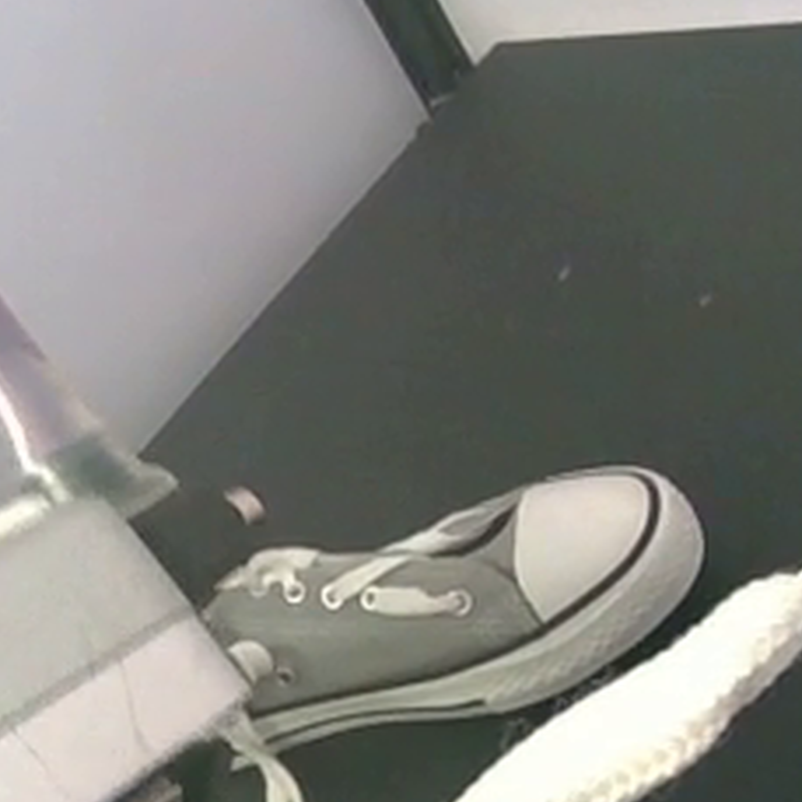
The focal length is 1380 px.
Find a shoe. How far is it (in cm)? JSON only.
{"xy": [485, 614], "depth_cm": 47.3}
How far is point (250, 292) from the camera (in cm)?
81.7
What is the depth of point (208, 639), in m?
0.12
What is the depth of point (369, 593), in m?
0.49
